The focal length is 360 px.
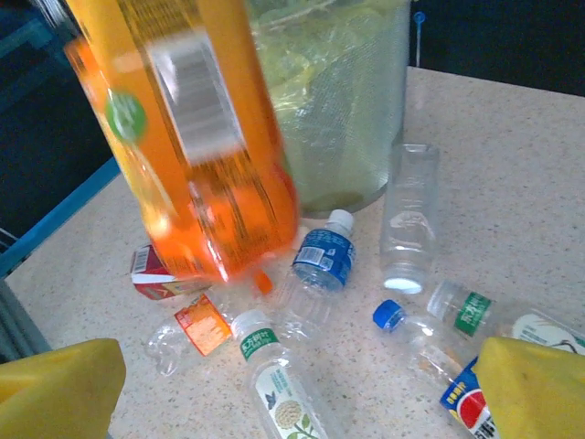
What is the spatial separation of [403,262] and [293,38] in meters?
0.228

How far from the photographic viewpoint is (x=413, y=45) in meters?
0.600

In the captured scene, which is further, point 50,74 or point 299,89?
point 50,74

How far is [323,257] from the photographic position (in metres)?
0.385

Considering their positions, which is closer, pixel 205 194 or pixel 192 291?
pixel 205 194

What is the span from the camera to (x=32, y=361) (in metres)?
0.075

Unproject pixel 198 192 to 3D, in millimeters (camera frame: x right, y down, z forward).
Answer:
(-31, -10, 118)

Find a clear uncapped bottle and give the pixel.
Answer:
(408, 215)

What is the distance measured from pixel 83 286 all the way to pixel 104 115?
0.513m

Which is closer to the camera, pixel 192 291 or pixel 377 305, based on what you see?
pixel 377 305

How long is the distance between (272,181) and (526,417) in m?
0.093

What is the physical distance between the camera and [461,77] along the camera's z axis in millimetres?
579

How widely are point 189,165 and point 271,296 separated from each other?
34.5 cm

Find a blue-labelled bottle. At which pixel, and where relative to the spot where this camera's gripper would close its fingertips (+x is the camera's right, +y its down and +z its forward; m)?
[322,261], offset (0.029, 0.006, 0.290)

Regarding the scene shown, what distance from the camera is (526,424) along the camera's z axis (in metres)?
0.075

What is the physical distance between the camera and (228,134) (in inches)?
4.47

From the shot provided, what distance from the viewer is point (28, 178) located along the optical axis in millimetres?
638

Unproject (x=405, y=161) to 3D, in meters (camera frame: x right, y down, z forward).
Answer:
(0.125, -0.069, 0.400)

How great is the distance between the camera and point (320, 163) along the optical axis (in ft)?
1.292
